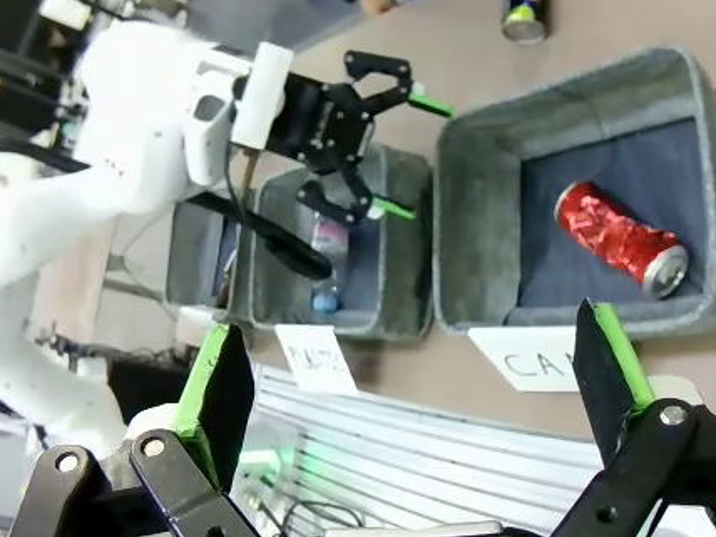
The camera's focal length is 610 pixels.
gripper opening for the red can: 0.044 m
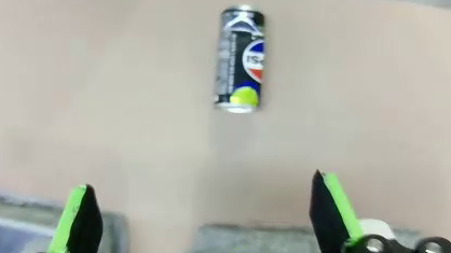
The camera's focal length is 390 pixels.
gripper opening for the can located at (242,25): 0.048 m
